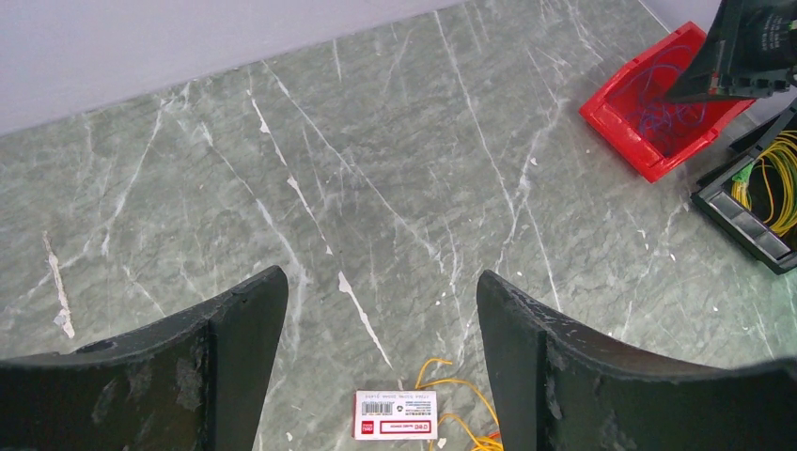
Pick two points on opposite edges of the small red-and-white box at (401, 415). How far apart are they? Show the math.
Real size ≈ 7.0 cm
Endpoints: (353, 415), (437, 415)
Apparent size = 437 − 353 = 84 px
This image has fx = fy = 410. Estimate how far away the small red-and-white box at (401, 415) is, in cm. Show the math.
Depth = focal length × real size / apparent size = 410 × 7.0 / 84 = 34.2 cm
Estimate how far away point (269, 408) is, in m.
0.340
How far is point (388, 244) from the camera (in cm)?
41.1
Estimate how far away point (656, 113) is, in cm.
52.2
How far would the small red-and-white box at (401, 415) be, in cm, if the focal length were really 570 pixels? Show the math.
Depth = focal length × real size / apparent size = 570 × 7.0 / 84 = 47.5 cm
